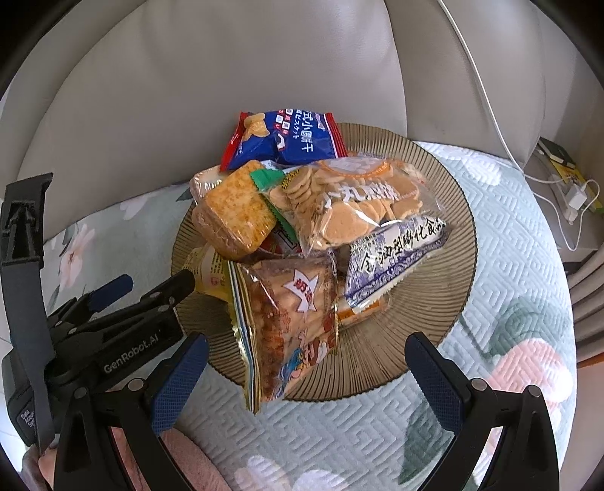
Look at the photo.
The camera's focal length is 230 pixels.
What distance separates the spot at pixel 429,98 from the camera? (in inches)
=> 8.7 in or so.
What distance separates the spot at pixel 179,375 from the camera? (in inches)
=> 2.9 in or so.
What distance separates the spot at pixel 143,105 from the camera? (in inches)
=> 8.5 in or so.
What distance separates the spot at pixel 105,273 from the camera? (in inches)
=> 11.6 in or so.
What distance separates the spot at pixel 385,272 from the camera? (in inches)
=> 5.6 in or so.
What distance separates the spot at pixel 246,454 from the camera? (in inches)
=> 6.1 in or so.
